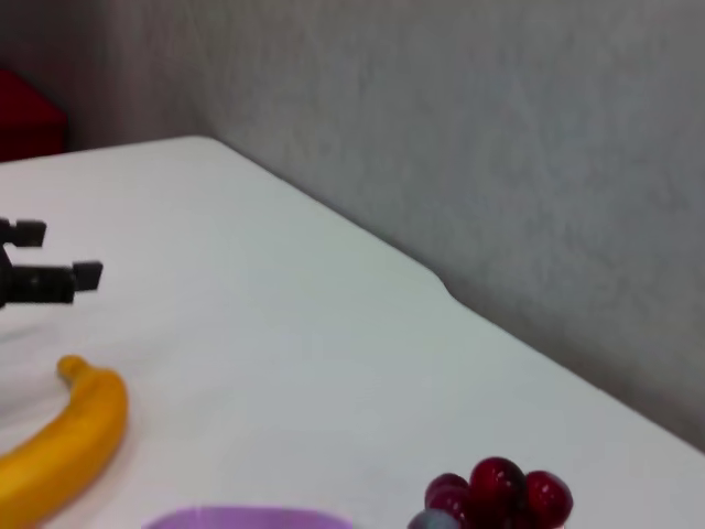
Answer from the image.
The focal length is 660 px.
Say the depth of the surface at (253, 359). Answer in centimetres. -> 53.8 cm.
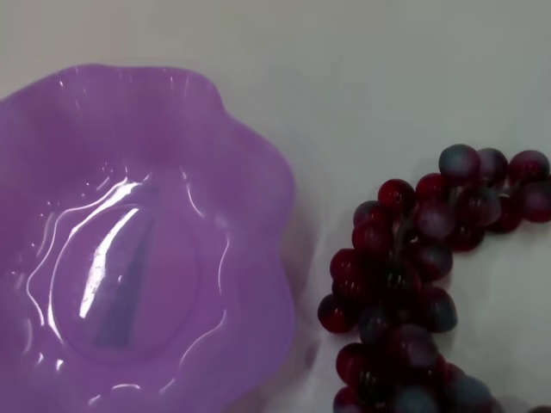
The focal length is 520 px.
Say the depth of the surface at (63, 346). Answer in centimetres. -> 30.5 cm.
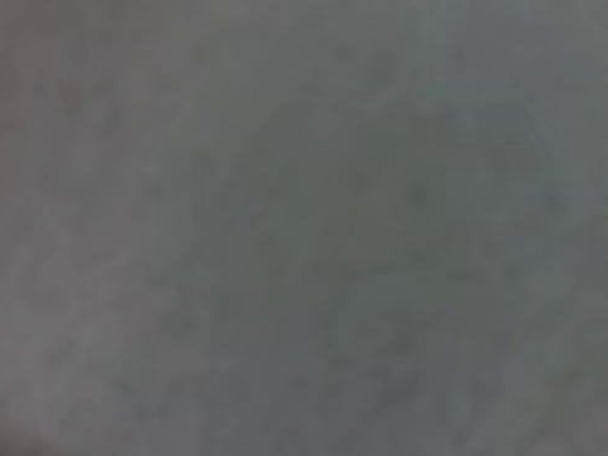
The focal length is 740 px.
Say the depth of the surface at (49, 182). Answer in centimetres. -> 67.6 cm.
